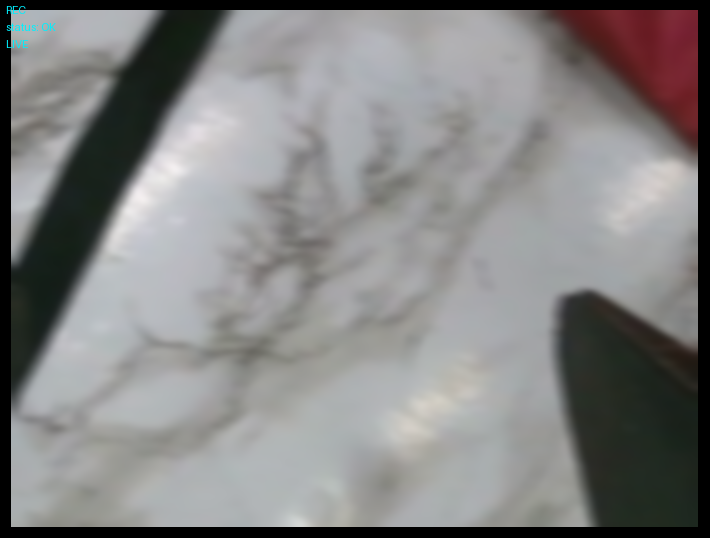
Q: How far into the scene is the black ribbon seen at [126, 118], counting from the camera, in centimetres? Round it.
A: 34 cm
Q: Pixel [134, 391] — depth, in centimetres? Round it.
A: 35 cm
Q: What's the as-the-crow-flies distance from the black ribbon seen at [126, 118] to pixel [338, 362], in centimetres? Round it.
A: 12 cm
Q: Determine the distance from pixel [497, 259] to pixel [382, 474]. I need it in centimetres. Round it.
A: 9 cm
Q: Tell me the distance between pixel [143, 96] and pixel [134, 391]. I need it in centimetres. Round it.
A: 11 cm
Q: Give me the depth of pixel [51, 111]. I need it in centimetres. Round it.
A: 34 cm
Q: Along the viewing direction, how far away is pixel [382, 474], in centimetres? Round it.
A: 36 cm
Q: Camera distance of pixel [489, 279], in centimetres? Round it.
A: 36 cm
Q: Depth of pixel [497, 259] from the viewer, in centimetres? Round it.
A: 36 cm
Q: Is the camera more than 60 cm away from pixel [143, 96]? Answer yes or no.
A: no
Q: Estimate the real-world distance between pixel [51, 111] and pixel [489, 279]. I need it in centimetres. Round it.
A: 17 cm
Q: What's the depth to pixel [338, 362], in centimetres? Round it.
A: 35 cm
